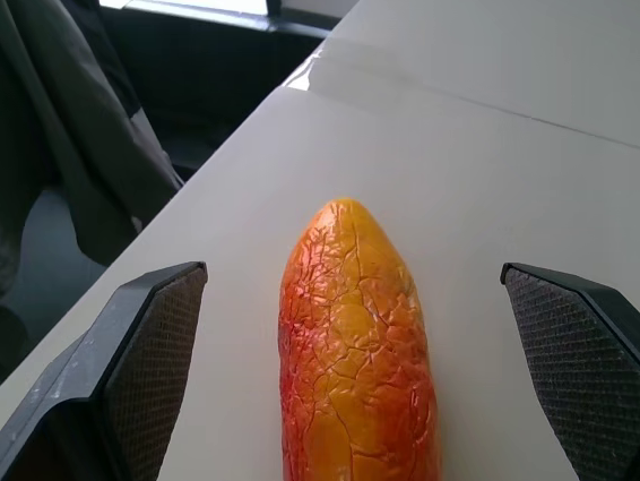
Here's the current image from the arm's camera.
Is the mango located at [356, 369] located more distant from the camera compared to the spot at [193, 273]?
yep
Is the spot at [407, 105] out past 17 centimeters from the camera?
yep
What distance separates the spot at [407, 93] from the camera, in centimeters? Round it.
It's roughly 29 centimeters from the lens.
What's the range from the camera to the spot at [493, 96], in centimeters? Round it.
About 28 centimeters from the camera.
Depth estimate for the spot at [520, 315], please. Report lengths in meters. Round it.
Looks like 0.10 meters.
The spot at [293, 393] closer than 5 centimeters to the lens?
nope
